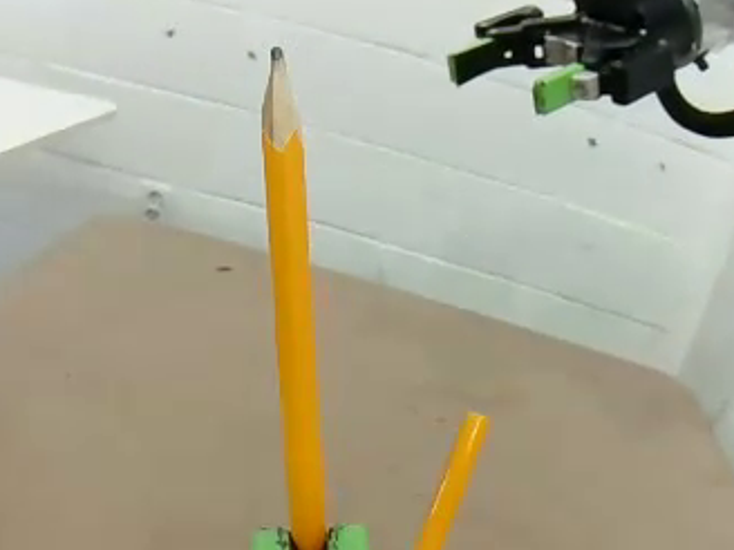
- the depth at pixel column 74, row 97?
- 1139mm.
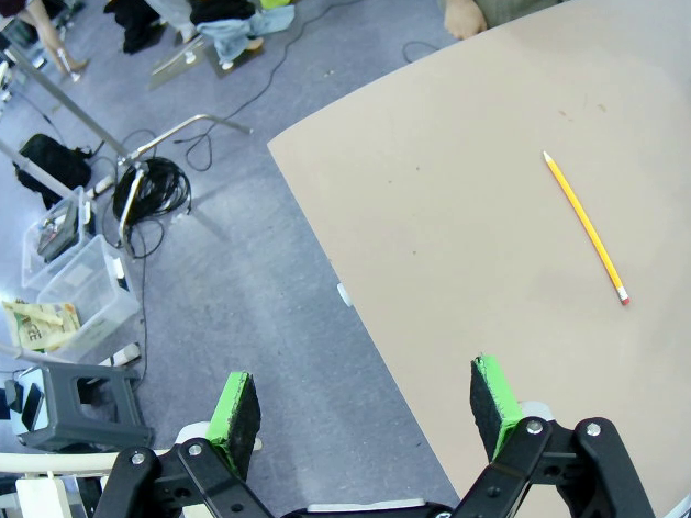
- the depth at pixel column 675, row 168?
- 339mm.
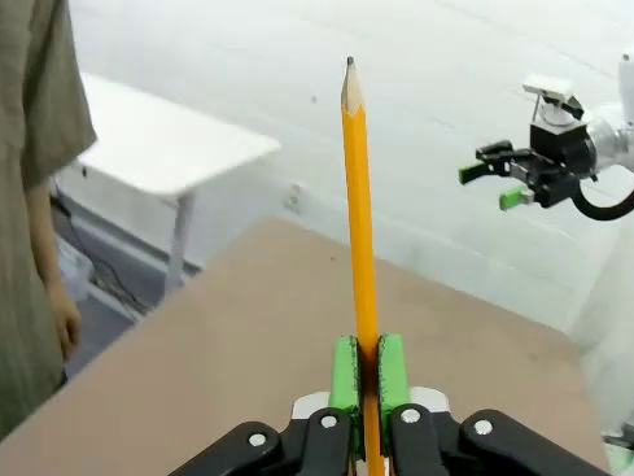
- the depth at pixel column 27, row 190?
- 529mm.
